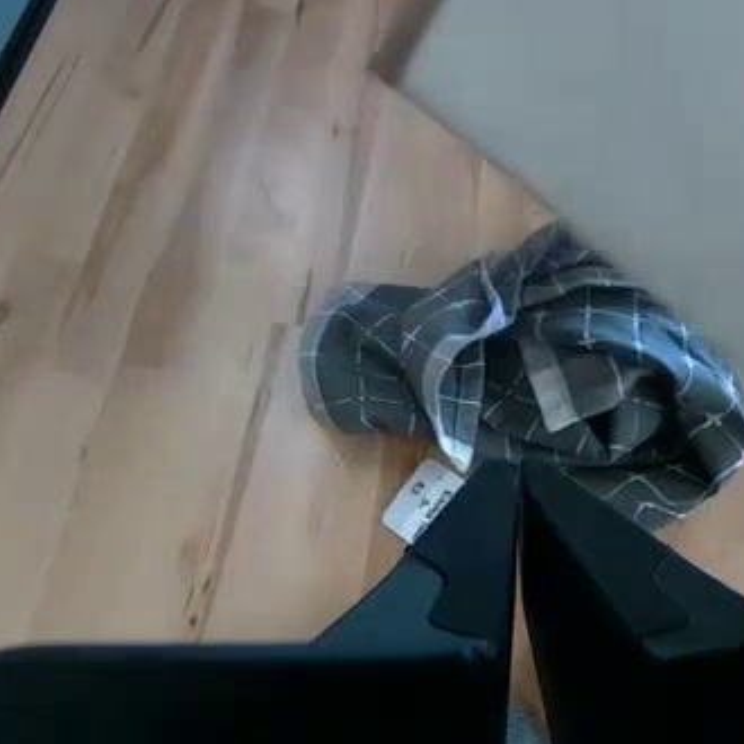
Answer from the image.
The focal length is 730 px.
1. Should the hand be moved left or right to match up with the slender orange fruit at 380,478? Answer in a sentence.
I can't see the slender orange fruit here.
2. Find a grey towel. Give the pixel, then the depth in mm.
544,391, 443 millimeters
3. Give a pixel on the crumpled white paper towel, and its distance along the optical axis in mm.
I'd need a view that shows the crumpled white paper towel, and this one doesn't.
